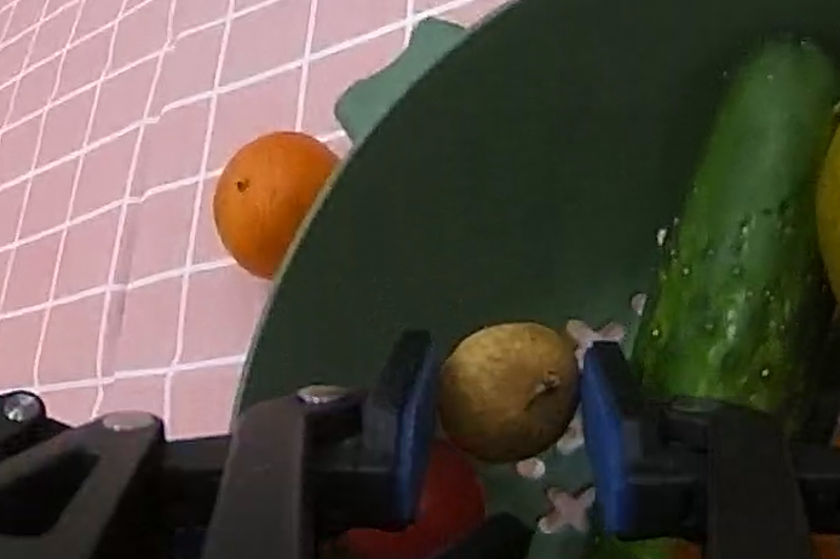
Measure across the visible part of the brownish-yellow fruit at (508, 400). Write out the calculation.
Actual size ≈ 2.0 cm
Edge pixels: (508, 323), (508, 461)
Size in the image = 461 − 323 = 138 px
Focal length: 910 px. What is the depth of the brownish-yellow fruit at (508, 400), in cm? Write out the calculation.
Distance from the camera = focal length × actual size ÷ size in the image = 910 × 2.0 ÷ 138 = 13.2 cm
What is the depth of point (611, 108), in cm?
19.4
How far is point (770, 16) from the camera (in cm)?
17.5
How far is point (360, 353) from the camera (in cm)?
18.7
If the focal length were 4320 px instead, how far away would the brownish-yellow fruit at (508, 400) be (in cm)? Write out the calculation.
Distance from the camera = focal length × actual size ÷ size in the image = 4320 × 2.0 ÷ 138 = 62.6 cm
